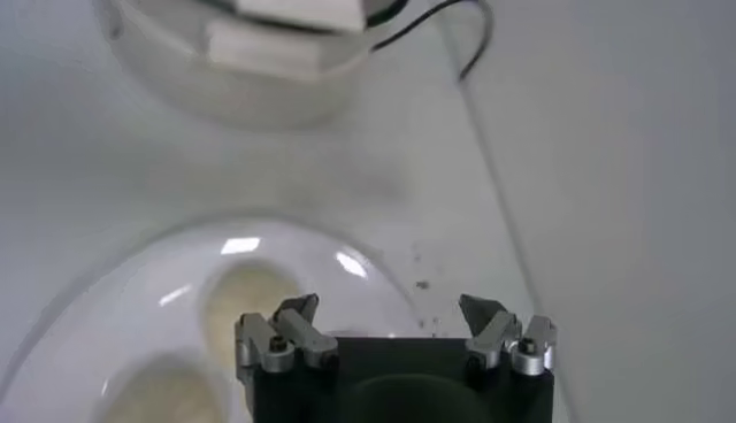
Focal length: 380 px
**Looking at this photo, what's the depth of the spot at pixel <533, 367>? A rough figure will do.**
around 14 cm

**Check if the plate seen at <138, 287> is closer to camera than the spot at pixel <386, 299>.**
yes

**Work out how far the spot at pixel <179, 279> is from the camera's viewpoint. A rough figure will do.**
around 30 cm

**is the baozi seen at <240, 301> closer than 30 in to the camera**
yes

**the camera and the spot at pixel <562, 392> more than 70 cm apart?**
no

